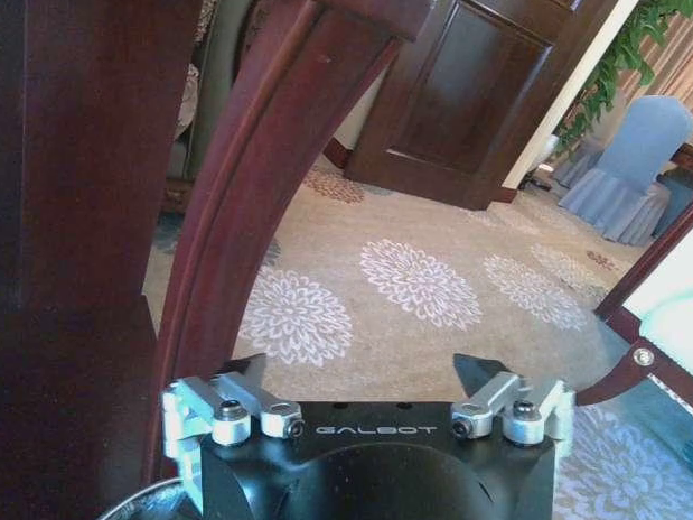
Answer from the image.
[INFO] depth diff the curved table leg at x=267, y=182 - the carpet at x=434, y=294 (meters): -1.08
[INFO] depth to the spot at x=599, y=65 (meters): 2.55
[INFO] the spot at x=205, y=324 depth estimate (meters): 0.40
